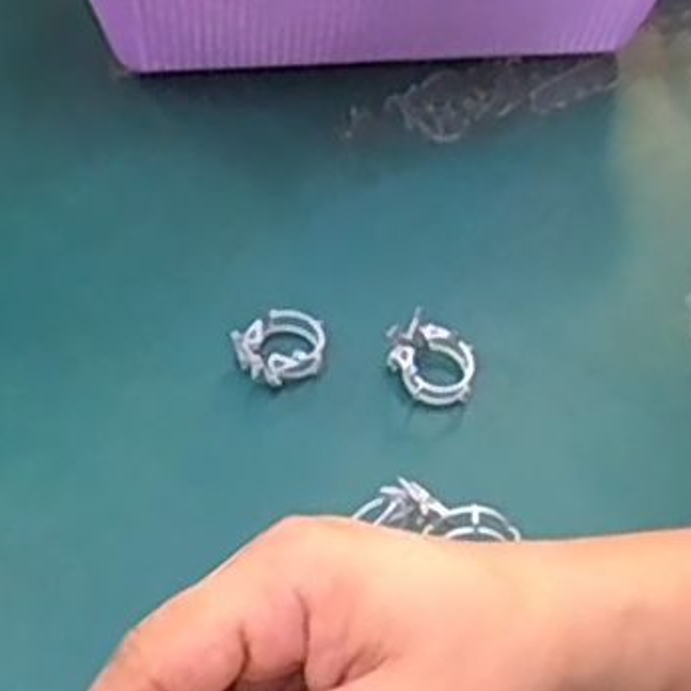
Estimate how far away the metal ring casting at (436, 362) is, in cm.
41.5
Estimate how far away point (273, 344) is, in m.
0.41
